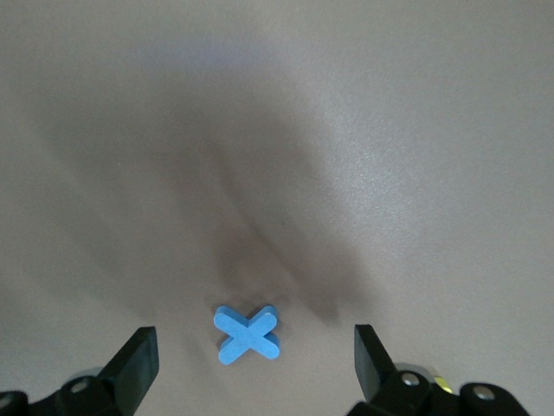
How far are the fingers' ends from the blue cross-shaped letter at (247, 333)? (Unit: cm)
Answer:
0.7 centimeters
